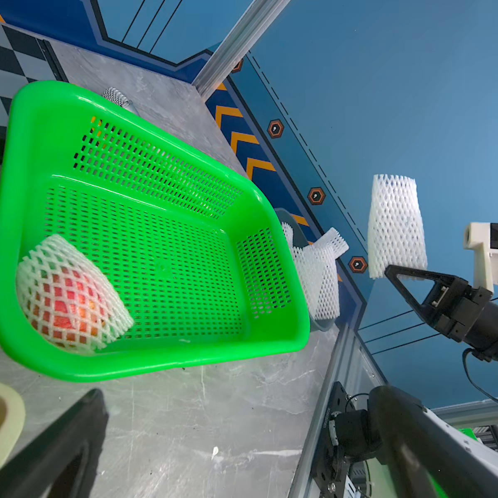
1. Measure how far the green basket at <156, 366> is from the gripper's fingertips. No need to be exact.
Approx. 5in
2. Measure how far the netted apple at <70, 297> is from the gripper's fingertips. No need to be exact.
Approx. 7in
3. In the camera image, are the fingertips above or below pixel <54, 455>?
Above
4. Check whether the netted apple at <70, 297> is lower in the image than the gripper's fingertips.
No
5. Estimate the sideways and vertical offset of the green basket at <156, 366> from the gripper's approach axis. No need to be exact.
3in to the left, then 3in down
